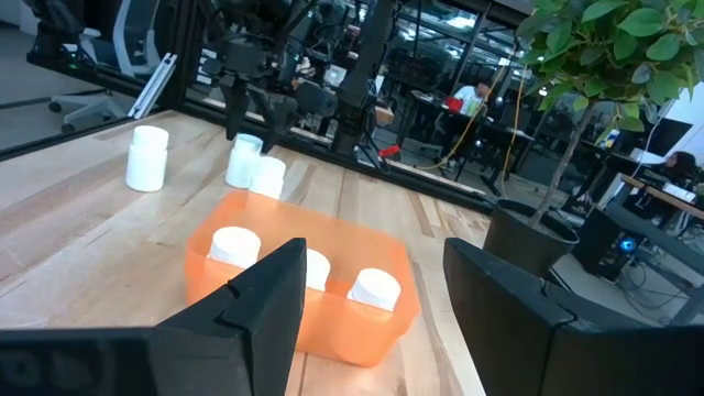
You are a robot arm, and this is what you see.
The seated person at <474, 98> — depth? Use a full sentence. The camera's distance to the seated person at <474, 98> comes out to 4.21 m.
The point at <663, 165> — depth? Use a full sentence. The camera's distance to the point at <663, 165> comes out to 3.44 m.
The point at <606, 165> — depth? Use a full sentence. The camera's distance to the point at <606, 165> comes out to 3.89 m.
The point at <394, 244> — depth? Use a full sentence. The camera's distance to the point at <394, 244> comes out to 0.38 m.
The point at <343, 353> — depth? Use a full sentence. The camera's distance to the point at <343, 353> comes out to 0.29 m.
